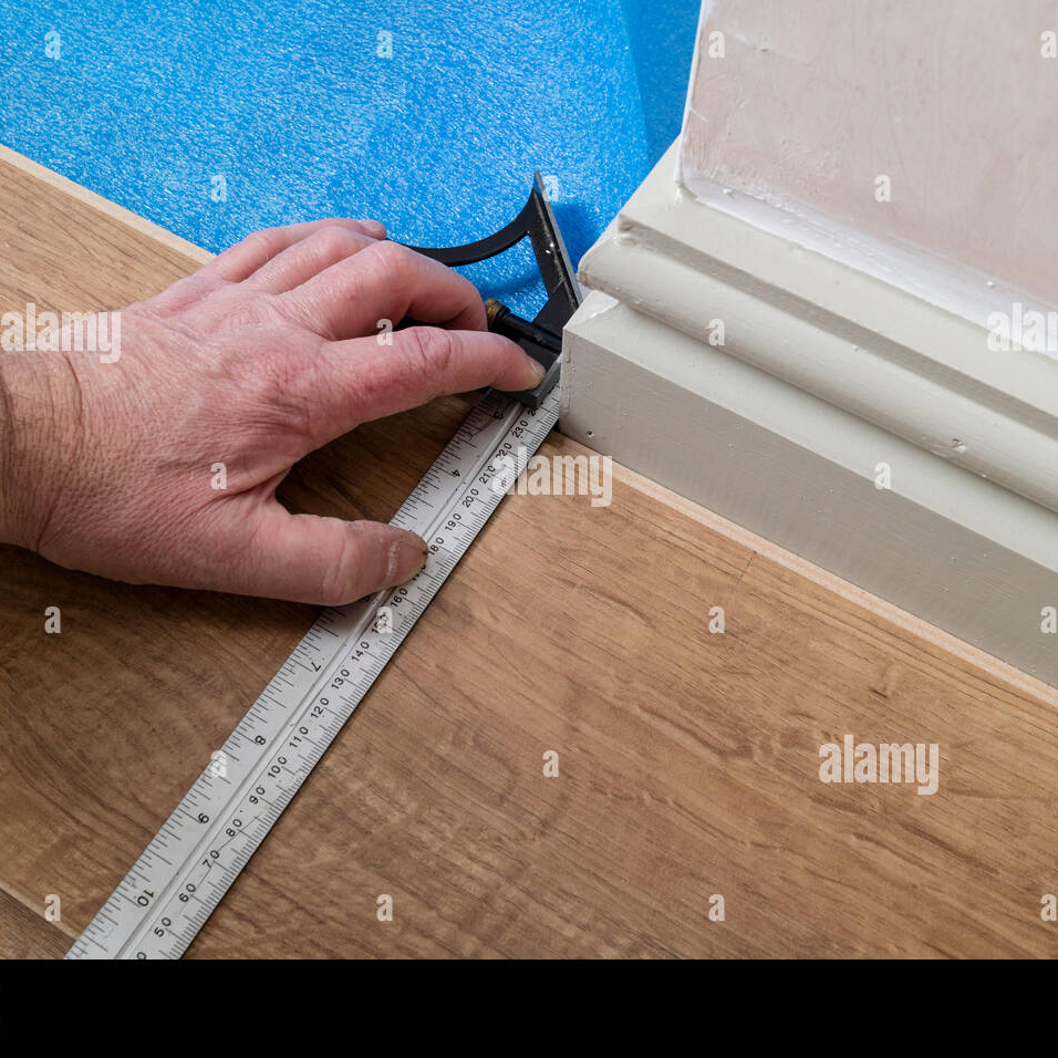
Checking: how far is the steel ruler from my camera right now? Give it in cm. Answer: 42.7
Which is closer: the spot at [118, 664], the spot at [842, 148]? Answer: spot at [842, 148]
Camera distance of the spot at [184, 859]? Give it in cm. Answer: 40.5
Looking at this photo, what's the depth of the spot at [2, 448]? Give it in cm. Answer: 40.6
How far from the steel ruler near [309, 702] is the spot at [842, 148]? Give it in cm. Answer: 20.6
